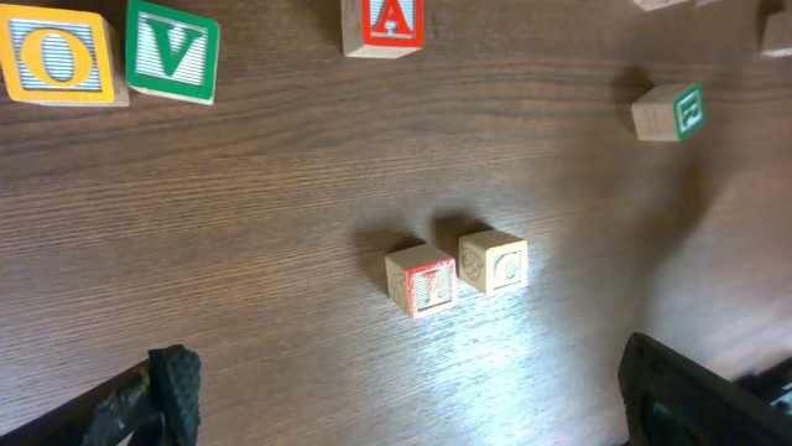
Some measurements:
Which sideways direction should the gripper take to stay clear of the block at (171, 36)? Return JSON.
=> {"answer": "right"}
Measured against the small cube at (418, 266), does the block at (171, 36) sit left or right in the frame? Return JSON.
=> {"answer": "left"}
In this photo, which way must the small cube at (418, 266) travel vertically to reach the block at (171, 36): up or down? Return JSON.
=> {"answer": "up"}
